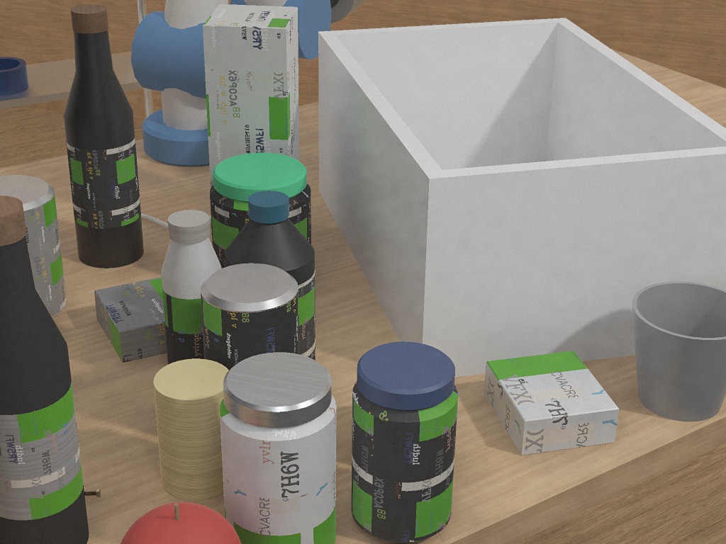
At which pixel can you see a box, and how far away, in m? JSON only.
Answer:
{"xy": [550, 402], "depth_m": 0.857}

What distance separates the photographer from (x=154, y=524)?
676mm

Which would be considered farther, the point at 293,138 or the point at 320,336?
the point at 293,138

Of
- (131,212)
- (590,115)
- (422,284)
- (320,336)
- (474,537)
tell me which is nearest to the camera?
(474,537)

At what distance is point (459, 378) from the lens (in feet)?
3.082

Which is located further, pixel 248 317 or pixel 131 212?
pixel 131 212

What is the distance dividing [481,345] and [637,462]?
151 mm

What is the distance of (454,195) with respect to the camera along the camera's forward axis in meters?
0.868

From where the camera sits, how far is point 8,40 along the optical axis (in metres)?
4.134

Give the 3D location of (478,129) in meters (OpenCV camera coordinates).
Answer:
(0.120, -0.148, 1.260)

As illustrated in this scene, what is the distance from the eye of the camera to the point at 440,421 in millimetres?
724

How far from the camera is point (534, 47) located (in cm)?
123.3

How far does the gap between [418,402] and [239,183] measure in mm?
360

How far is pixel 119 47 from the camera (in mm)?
4014

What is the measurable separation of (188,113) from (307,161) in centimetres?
14.0

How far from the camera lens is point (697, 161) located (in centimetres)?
90.5

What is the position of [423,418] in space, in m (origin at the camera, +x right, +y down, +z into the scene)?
(0.036, 0.087, 0.717)

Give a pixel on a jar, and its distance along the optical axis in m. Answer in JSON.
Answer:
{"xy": [403, 441], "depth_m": 0.722}

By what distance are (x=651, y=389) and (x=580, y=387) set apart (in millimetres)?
58
